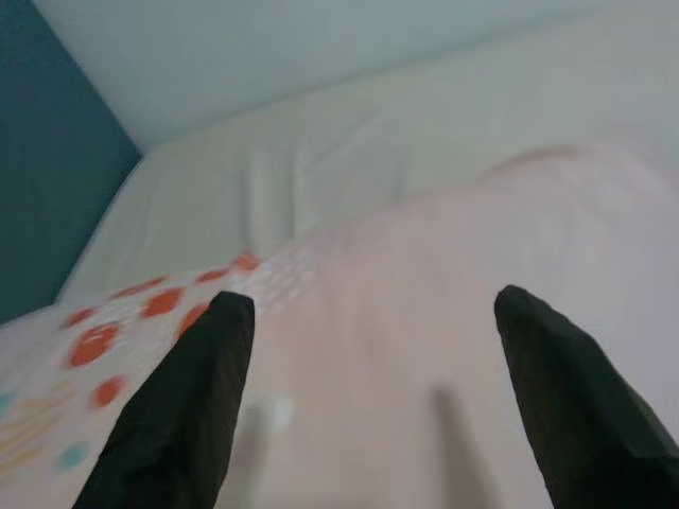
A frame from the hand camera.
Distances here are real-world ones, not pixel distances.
From the spot at (603, 396) to the spot at (309, 182) it is 55.6 cm.
The camera's distance to the spot at (326, 15) comes out to 79.0 cm.
Comparing how far the spot at (380, 81) and the spot at (209, 370) are from the camera, the farther is the spot at (380, 81).
